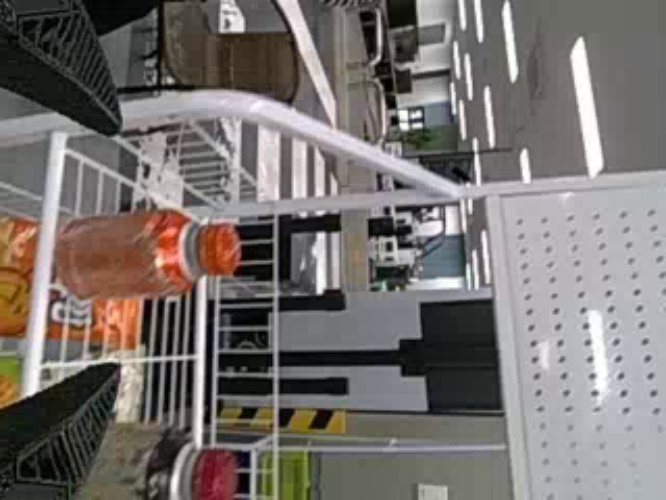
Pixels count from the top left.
> I need to know: is the spot at (173, 236) over 10 cm from the camera? Answer in JSON.
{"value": true}
> Estimate the distance that separates the spot at (367, 465) and the spot at (113, 459). Use centimeters. Answer in JSON.
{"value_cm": 195.1}
> How far into the scene is the spot at (334, 55), counting from the camera in centimeters? Answer in JSON.
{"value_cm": 702.9}
> Please tell me the depth of the spot at (560, 386) as seen from the camera. Use centimeters. Answer in JSON.
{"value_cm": 46.0}
> what is distance of the spot at (113, 459) to the camera
Use centimeters. Answer in JSON.
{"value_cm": 27.6}
> depth of the spot at (365, 463)
Use centimeters. Answer in JSON.
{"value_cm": 202.3}
> distance the spot at (654, 405) and the spot at (365, 463)
Use centimeters. Answer in JSON.
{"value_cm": 178.0}
> Which is the more faraway one, the spot at (367, 465) or the spot at (654, 405)? Answer in JSON.
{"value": "spot at (367, 465)"}
